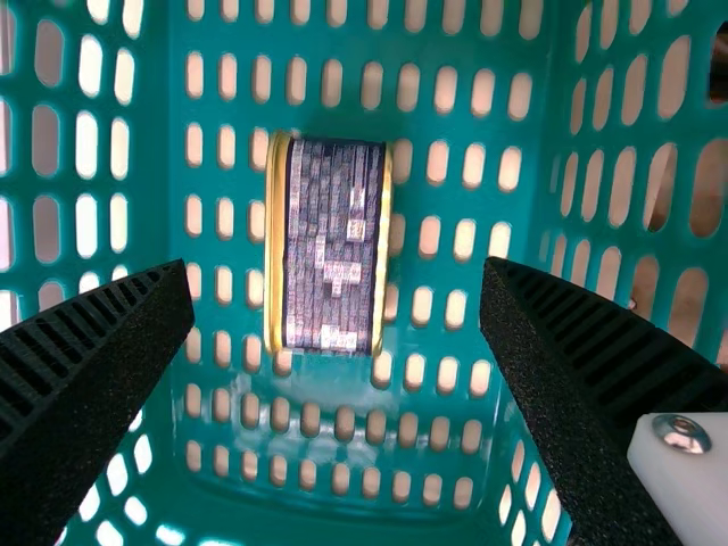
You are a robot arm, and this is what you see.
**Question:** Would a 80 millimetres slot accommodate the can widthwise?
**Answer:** yes

